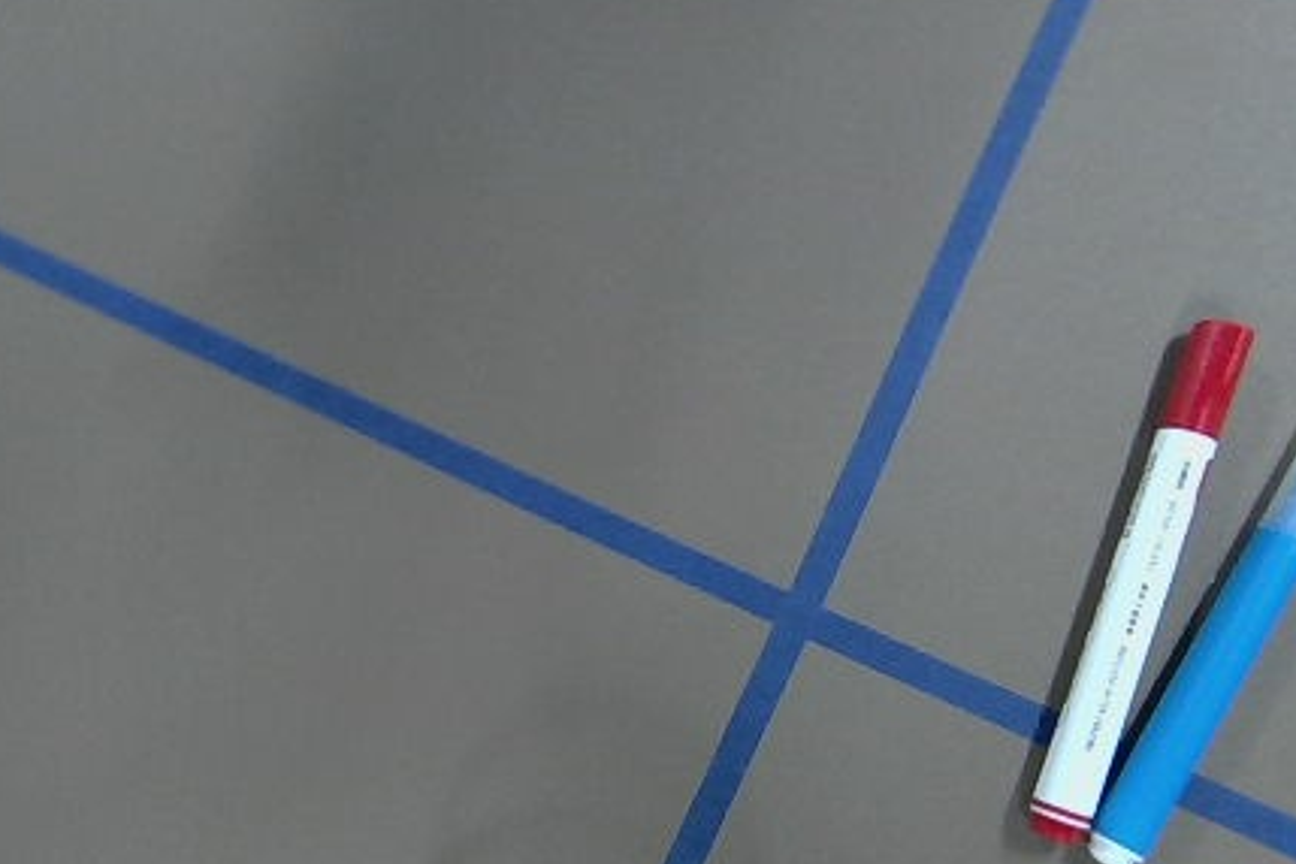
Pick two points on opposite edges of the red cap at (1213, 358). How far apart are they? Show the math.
Actual size ≈ 3.0 cm
Endpoints: (1190, 427), (1226, 321)
Size in the image = √((1226 − 1190)² + (427 − 321)²) = 112 px
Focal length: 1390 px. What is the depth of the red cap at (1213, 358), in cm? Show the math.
Distance from the camera = focal length × actual size / size in the image = 1390 × 3.0 / 112 = 37.2 cm
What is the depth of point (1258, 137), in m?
0.384
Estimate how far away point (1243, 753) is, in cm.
37.3
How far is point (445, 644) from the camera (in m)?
0.410
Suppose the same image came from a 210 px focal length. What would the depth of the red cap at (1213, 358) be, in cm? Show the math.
Distance from the camera = focal length × actual size / size in the image = 210 × 3.0 / 112 = 5.6 cm
